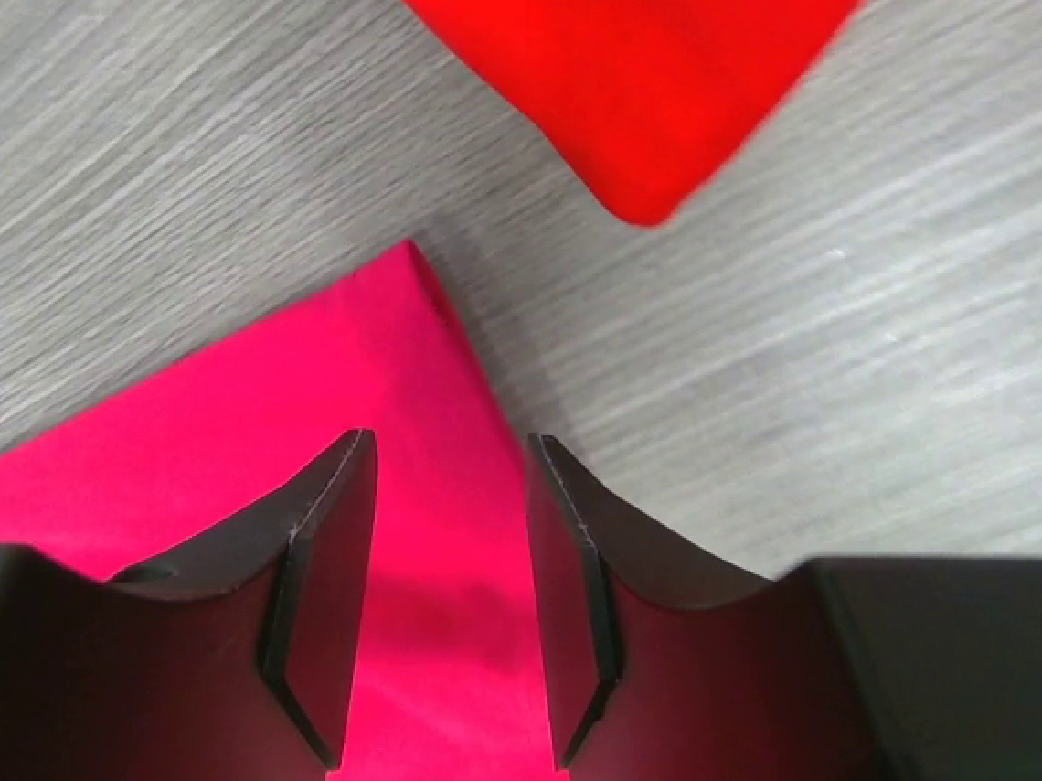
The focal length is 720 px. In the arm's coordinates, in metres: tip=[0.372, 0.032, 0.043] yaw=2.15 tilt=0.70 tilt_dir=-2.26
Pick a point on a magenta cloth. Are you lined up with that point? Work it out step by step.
Magenta cloth: pixel (446, 732)
Spot straight below the gripper: (475, 418)
Error right in the image ≈ -0.007 m
Error up in the image ≈ -0.091 m
Image right, in the arm's axes = (cos(yaw), sin(yaw)) = (cos(2.15), sin(2.15)) = (-0.547, 0.837)
Image up, in the arm's axes = (-sin(yaw), cos(yaw)) = (-0.837, -0.547)
Move = error right · image right + error up · image up = -0.007 · (-0.547, 0.837) + (-0.091) · (-0.837, -0.547) = (0.080, 0.044) m
Target = tip + move = (0.372, 0.032) + (0.080, 0.044) = (0.452, 0.076) m
Distance to move = √(0.080² + 0.044²) = 0.091 m
Lined up (within 0.02 m)? 0.091 ≥ 0.02, so no
